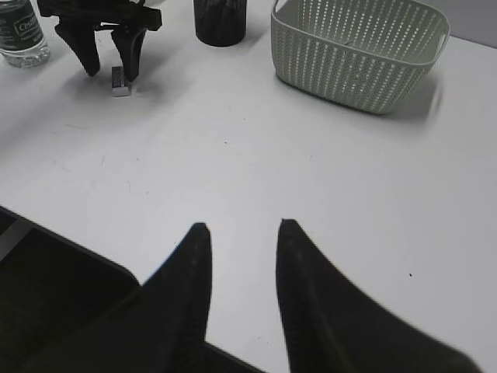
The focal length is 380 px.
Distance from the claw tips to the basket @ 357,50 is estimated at 14 inches.
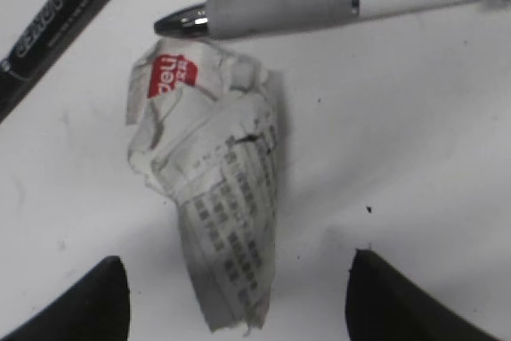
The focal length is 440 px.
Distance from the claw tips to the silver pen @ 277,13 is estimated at 3 inches.
